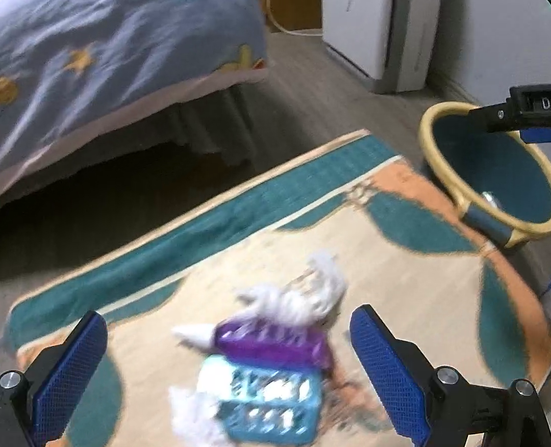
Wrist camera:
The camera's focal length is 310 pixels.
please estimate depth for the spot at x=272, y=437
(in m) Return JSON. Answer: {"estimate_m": 0.204}
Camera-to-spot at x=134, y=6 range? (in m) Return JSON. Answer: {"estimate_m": 0.321}
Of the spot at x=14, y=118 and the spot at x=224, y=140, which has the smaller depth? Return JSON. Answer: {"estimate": "spot at x=14, y=118"}
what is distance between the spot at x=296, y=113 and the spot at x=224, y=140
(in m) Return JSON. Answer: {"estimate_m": 0.348}
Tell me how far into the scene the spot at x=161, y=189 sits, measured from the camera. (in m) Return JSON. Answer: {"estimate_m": 0.678}
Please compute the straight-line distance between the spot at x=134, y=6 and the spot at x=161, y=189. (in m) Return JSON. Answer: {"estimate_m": 0.427}
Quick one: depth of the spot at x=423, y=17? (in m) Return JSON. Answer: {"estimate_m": 0.727}
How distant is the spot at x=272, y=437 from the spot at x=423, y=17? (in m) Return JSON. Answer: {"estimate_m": 1.051}
